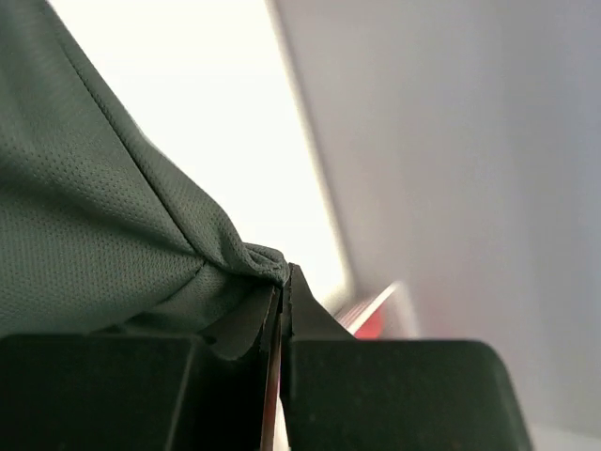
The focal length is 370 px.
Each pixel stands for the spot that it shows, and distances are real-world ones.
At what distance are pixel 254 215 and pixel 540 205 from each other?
400 millimetres

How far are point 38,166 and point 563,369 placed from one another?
679mm

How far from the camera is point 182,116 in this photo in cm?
48.4

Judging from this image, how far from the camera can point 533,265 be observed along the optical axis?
0.52 meters

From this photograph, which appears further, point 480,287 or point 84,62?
point 480,287

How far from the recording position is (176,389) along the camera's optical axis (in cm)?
3.1

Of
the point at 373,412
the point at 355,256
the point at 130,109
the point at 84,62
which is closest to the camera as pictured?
the point at 373,412

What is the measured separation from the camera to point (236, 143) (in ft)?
1.80

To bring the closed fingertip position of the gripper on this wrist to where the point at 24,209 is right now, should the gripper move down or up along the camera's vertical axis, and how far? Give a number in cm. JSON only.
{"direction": "up", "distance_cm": 2.6}

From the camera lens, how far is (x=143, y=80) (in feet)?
1.47

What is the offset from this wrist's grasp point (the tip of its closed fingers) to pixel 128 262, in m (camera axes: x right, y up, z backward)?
(-0.068, 0.003, -0.007)

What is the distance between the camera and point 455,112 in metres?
0.51

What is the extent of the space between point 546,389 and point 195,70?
712mm

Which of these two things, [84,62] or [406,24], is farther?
[406,24]

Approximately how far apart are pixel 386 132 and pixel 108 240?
0.51 metres

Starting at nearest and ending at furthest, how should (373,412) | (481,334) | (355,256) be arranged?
(373,412), (481,334), (355,256)

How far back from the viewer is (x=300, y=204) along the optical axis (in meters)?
0.64

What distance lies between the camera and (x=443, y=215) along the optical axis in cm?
57.6

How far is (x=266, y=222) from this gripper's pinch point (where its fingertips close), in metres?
0.43

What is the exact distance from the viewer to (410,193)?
59.5 cm

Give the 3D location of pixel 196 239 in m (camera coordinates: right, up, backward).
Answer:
(-0.041, -0.003, -0.144)

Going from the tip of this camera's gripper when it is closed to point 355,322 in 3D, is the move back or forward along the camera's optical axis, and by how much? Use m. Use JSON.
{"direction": "forward", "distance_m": 0.413}

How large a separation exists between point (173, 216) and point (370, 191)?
0.53m

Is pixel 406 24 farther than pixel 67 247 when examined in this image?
Yes

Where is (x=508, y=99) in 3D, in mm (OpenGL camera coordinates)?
(268, 170, -470)

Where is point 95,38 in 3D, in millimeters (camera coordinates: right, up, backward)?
(-232, 216, -410)

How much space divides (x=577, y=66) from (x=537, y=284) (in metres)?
0.29
